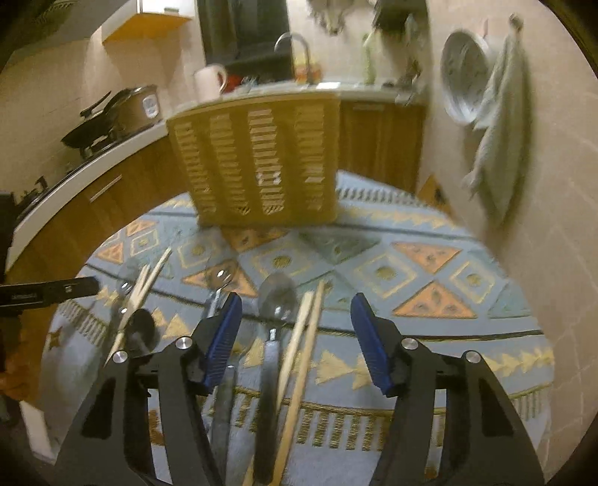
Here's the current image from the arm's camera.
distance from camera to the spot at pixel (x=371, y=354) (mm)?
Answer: About 84 mm from the camera.
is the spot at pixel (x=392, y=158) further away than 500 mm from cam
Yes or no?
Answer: Yes.
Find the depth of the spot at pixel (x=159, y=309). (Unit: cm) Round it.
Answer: About 19 cm.
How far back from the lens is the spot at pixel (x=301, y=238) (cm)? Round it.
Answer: It's 26 cm away.
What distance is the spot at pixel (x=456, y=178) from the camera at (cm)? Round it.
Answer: 60 cm from the camera.
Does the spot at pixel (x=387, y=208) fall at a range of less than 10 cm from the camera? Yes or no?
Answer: No.
